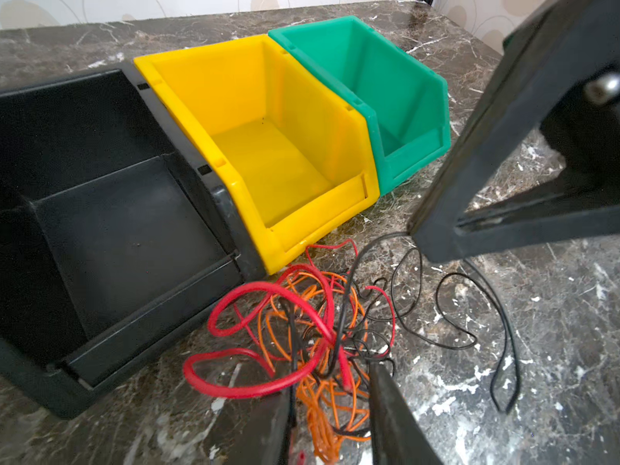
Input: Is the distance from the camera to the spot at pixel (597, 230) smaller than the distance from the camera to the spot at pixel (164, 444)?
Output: Yes.
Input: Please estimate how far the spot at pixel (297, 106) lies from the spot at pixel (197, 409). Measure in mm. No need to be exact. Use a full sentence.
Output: In the real scene, the spot at pixel (297, 106) and the spot at pixel (197, 409) are separated by 241 mm, point to point.
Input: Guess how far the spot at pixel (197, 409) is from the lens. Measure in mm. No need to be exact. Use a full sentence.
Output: The distance from the camera to the spot at pixel (197, 409) comes out to 169 mm.
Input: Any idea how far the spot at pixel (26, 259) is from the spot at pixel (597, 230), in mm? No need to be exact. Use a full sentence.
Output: As the crow flies, the spot at pixel (26, 259) to the spot at pixel (597, 230) is 278 mm.
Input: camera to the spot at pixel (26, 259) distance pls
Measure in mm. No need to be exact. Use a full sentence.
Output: The estimated depth of the spot at pixel (26, 259) from the camera is 173 mm.
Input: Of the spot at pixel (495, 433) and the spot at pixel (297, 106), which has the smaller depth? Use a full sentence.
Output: From the camera's viewpoint, the closer of the spot at pixel (495, 433) and the spot at pixel (297, 106) is the spot at pixel (495, 433).
